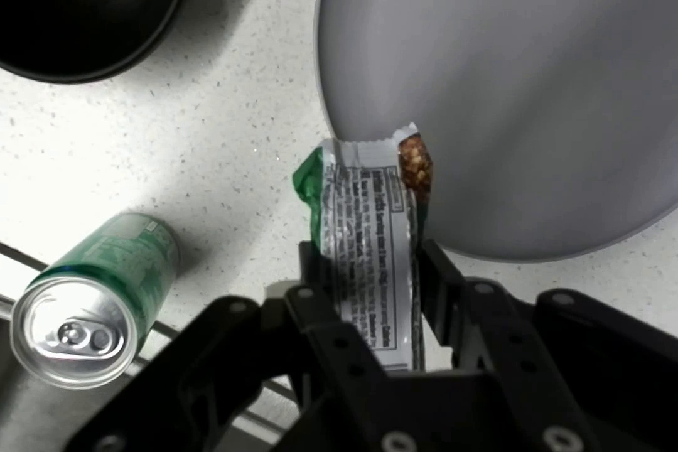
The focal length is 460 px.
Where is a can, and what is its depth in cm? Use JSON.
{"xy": [86, 308], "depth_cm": 19.6}
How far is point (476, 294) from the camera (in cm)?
12.0
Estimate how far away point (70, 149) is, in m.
0.278
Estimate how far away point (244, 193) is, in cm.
28.8
